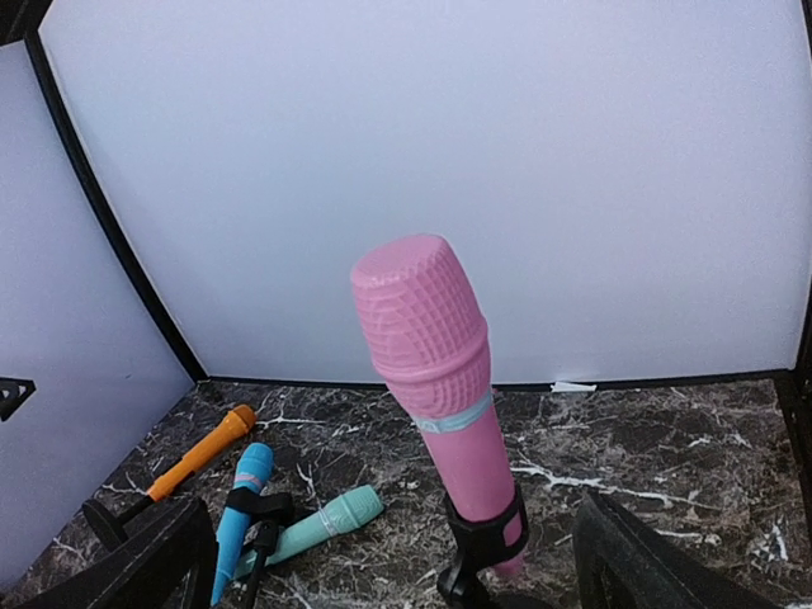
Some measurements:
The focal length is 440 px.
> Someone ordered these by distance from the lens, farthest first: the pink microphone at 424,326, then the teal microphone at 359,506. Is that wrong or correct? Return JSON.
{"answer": "wrong"}
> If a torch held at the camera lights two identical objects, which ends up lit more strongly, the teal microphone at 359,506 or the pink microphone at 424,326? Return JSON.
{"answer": "the pink microphone"}
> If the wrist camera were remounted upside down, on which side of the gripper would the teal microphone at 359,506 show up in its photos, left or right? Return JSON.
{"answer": "right"}
